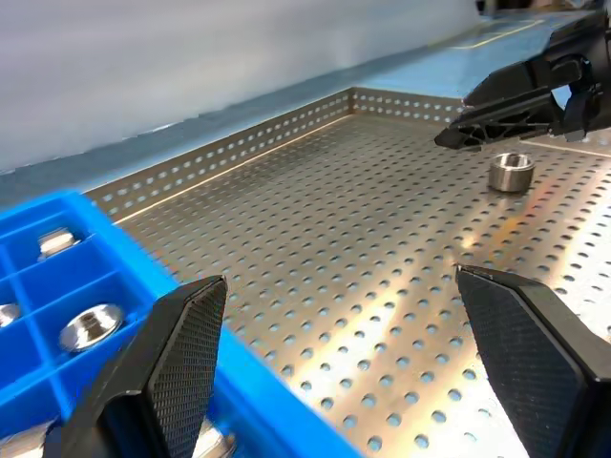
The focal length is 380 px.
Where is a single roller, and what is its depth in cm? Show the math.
Pixel: (511, 172)
Edge pixels: (508, 193), (513, 153)
Size in pixels = √((513 − 508)² + (193 − 153)²) = 40 px
Physical size ≈ 3.8 cm
Distance = focal length × physical size ÷ size in pixels = 380 × 3.8 ÷ 40 = 36.1 cm
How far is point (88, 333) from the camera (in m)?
0.201
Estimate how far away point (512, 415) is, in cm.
8.0
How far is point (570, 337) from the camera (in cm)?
6.5
